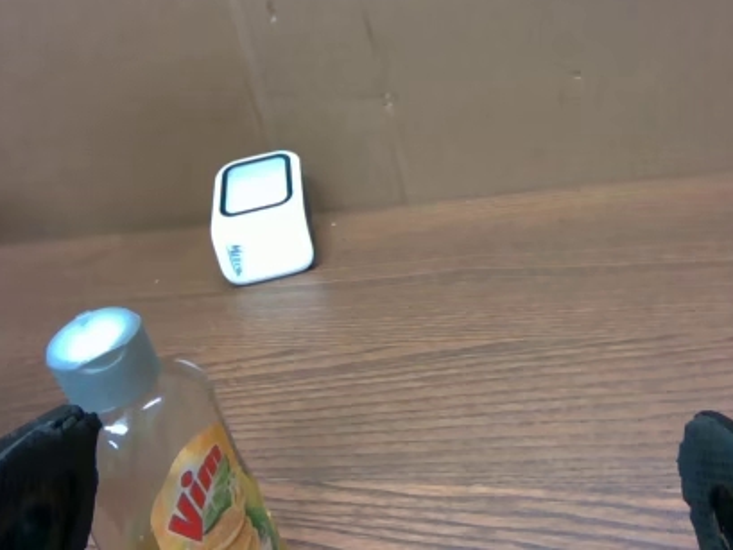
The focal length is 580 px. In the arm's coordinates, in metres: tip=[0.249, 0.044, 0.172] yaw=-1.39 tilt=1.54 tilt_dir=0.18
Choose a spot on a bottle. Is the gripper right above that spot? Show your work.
Bottle: at (180, 495)
Where the gripper would land: below the image
Offset right in the image ≈ -0.098 m
Offset up in the image ≈ 0.073 m
Image right, in the arm's axes = (cos(yaw), sin(yaw)) = (cos(-1.39), sin(-1.39)) = (0.180, -0.984)
Image up, in the arm's axes = (-sin(yaw), cos(yaw)) = (0.984, 0.180)
Move = offset right · image right + offset up · image up = -0.098 · (0.180, -0.984) + 0.073 · (0.984, 0.180) = (0.054, 0.110) m
New position = tip + move = (0.249, 0.044) + (0.054, 0.110) = (0.303, 0.154) m
Length of the move = √(0.054² + 0.110²) = 0.123 m
Lined up (within 0.02 m)? 0.123 ≥ 0.02, so no
